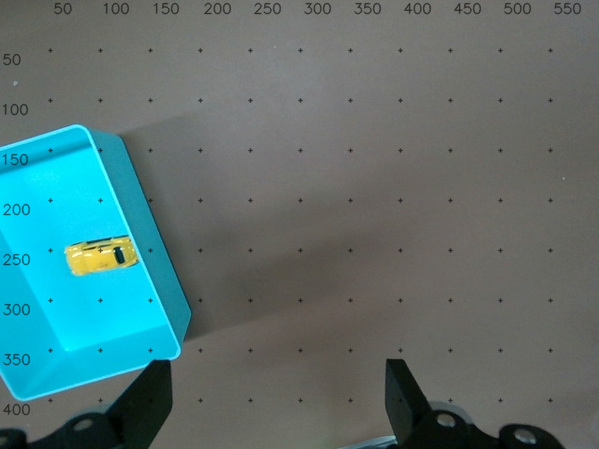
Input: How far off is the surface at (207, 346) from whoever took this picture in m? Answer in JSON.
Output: {"value_m": 0.601}
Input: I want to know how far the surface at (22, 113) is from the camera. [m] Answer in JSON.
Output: {"value_m": 0.500}
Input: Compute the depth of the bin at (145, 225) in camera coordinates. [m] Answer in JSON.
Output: {"value_m": 0.494}
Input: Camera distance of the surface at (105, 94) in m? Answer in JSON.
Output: {"value_m": 0.499}
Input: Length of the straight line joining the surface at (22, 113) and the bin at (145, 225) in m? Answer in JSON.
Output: {"value_m": 0.234}
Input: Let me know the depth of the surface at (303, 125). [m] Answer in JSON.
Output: {"value_m": 0.521}
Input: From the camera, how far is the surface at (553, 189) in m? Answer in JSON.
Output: {"value_m": 0.561}
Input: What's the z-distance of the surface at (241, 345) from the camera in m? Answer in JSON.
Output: {"value_m": 0.604}
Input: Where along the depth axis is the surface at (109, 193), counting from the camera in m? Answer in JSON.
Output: {"value_m": 0.534}
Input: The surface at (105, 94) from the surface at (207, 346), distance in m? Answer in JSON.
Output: {"value_m": 0.412}
